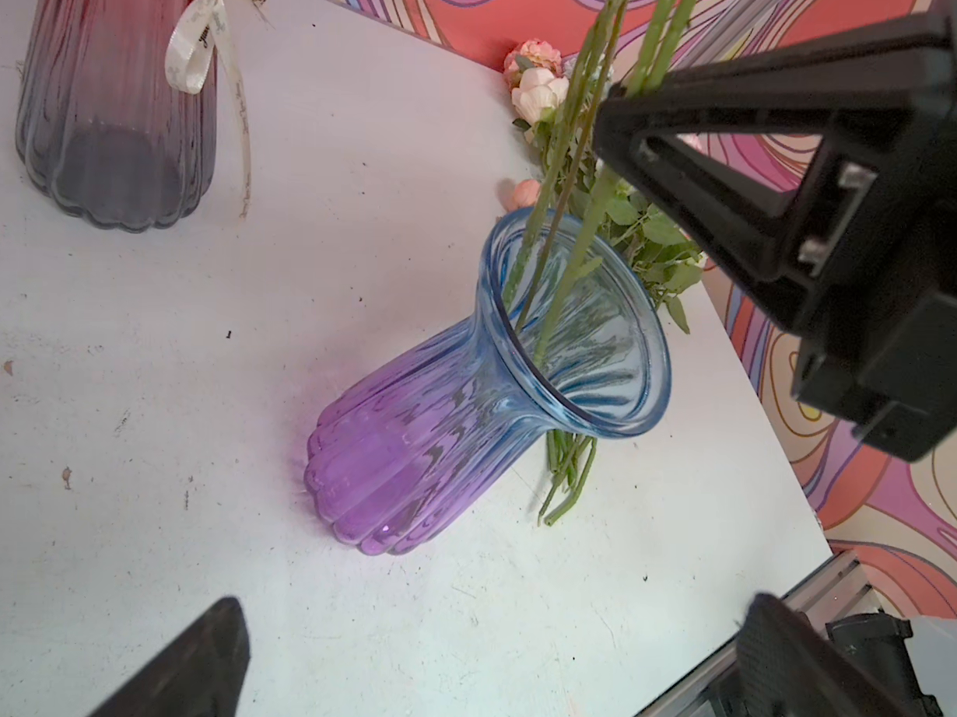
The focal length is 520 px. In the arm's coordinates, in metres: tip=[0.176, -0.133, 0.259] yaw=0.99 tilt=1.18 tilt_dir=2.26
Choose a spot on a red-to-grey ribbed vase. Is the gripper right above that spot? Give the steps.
Red-to-grey ribbed vase: at (122, 50)
Going straight down, the gripper lands at: (195, 699)
Offset right in the picture: about -0.128 m
Offset up in the picture: about 0.239 m
Picture right, in the arm's axes = (cos(yaw), sin(yaw)) = (cos(0.99), sin(0.99)) = (0.549, 0.836)
Picture up, in the arm's axes = (-sin(yaw), cos(yaw)) = (-0.836, 0.549)
Move = offset right * picture right + offset up * picture up = -0.128 * (0.549, 0.836) + 0.239 * (-0.836, 0.549) = (-0.270, 0.024) m
Target = tip + move = (0.176, -0.133) + (-0.270, 0.024) = (-0.094, -0.109) m
Distance to move = sqrt((-0.270)^2 + 0.024^2) = 0.271 m
Lined up (within 0.02 m)? 0.271 >= 0.02, so no
